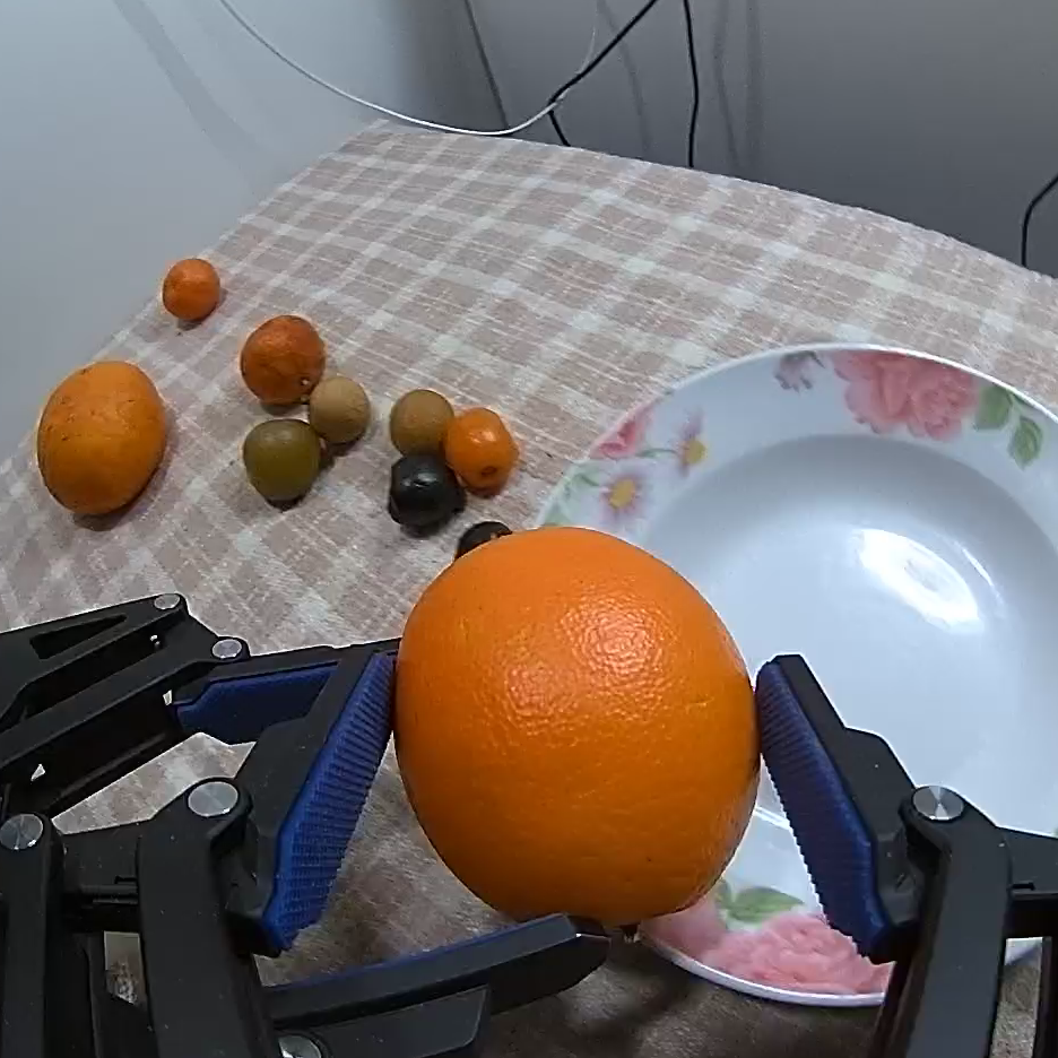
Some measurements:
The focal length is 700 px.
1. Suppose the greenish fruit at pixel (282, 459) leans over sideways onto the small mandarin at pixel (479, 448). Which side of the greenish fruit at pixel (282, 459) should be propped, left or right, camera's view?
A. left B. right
B. right
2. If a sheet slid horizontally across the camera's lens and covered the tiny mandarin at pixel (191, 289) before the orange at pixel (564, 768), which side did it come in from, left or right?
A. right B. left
B. left
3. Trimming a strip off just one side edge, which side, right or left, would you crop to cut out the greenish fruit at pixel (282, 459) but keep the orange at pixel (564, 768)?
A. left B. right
A. left
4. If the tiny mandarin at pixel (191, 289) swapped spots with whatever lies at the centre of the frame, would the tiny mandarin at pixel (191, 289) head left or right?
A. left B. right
B. right
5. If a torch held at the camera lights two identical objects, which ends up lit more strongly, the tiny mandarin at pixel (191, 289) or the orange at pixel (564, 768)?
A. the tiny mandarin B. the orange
B. the orange
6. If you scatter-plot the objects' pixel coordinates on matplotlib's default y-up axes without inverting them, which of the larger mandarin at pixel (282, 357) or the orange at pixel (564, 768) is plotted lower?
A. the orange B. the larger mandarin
B. the larger mandarin
